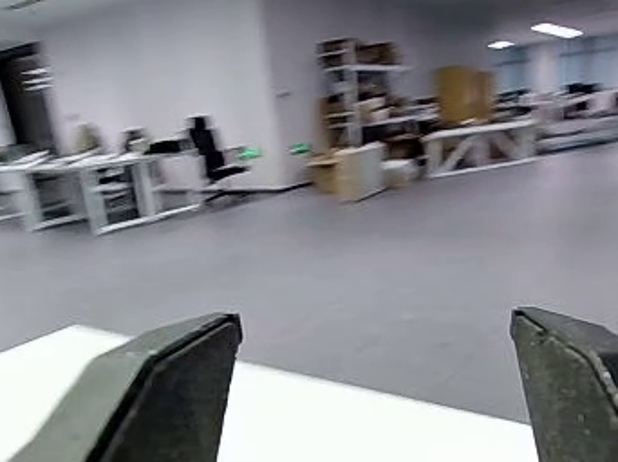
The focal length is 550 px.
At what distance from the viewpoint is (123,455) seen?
0.062 m

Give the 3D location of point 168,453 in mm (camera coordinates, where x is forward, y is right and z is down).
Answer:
(71, -18, 29)

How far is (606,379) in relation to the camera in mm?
63

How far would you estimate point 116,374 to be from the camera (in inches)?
2.75

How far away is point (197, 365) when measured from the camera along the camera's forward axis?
82 millimetres

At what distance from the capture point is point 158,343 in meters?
0.078

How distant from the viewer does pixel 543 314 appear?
87 mm

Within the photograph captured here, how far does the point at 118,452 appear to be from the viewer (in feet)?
0.199

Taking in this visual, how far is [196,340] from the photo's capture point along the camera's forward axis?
8.4 cm

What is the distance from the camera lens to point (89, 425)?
6.2 cm
